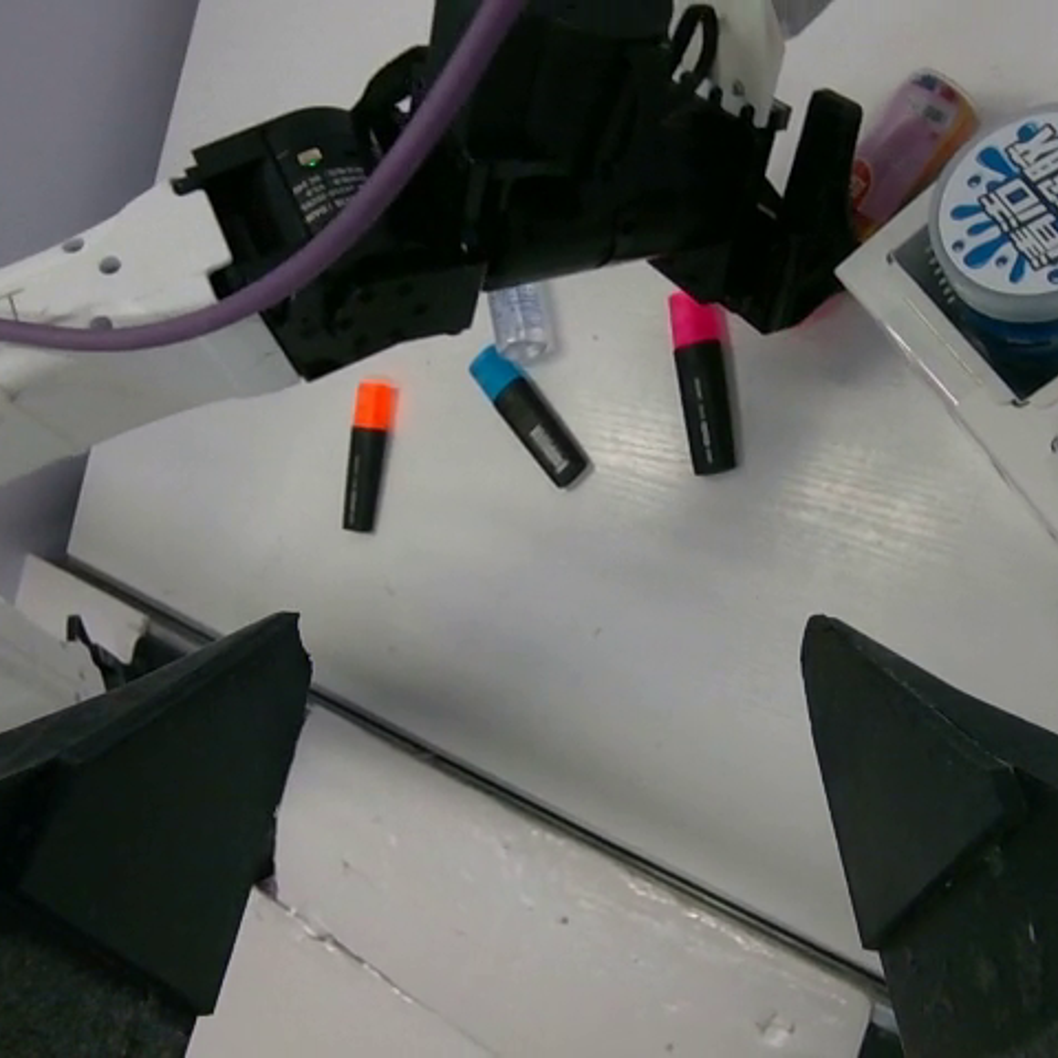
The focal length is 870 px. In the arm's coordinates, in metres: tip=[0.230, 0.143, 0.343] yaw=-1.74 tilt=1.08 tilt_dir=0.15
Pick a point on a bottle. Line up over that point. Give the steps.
Bottle: at (519, 307)
Where the gripper would land: (910, 634)
Gap right in the picture: about -0.220 m
Gap up in the picture: about 0.200 m
Picture right, in the arm's axes = (cos(yaw), sin(yaw)) = (cos(-1.74), sin(-1.74)) = (-0.168, -0.986)
Picture up, in the arm's axes = (-sin(yaw), cos(yaw)) = (0.986, -0.168)
Move = gap right * picture right + gap up * picture up = -0.220 * (-0.168, -0.986) + 0.200 * (0.986, -0.168) = (0.234, 0.183) m
Target = tip + move = (0.230, 0.143) + (0.234, 0.183) = (0.464, 0.326) m
Distance to move = sqrt(0.234^2 + 0.183^2) = 0.297 m
Lined up already (within 0.02 m)? 0.297 >= 0.02, so no
